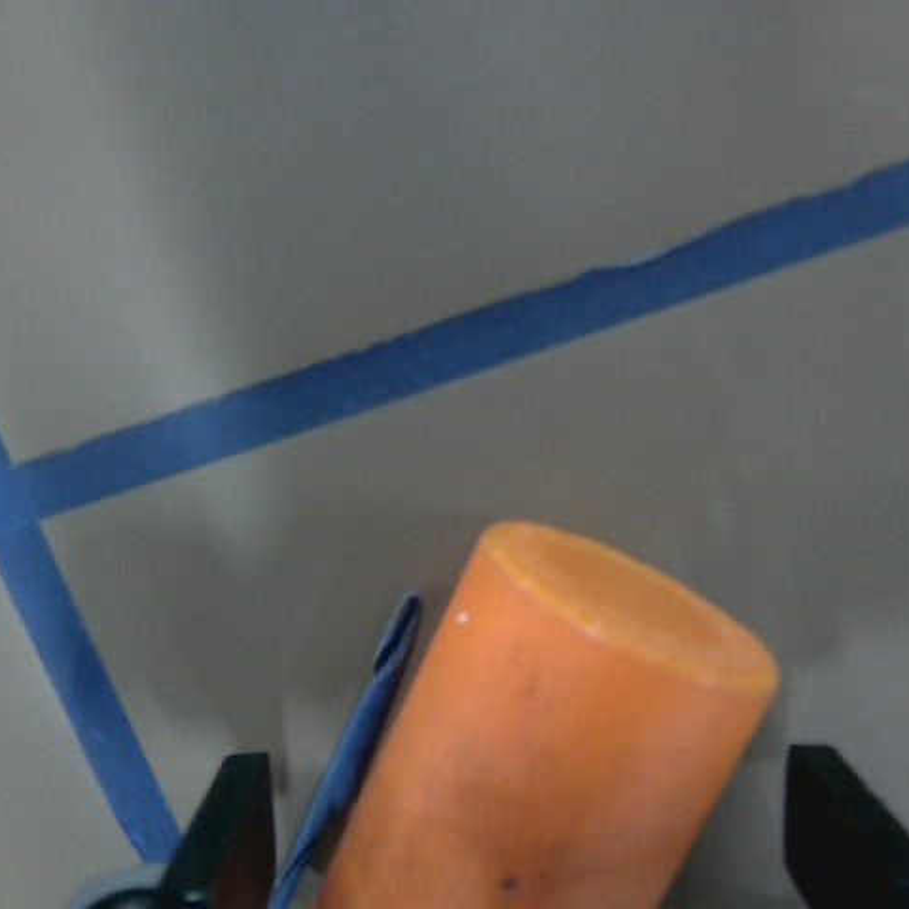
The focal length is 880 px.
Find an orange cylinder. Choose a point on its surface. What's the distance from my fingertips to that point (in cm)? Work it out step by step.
Where the fingertips would meet: at (522, 773), depth ≈ 16.0 cm
Orange cylinder: at (576, 720), depth ≈ 11.6 cm
Forward = object depth - fingertip depth = 11.6 - 16.0 = -4.4 cm
Right of the fingertips ≈ 0.4 cm
Down from the fingertips ≈ -2.3 cm
Straight-line distance = sqrt(forward^2 + right^2 + down^2) = sqrt((-4.4)^2 + 0.4^2 + (-2.3)^2) = 5.0 cm
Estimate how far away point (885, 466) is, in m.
0.15
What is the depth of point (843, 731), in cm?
15.8
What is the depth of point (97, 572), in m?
0.15
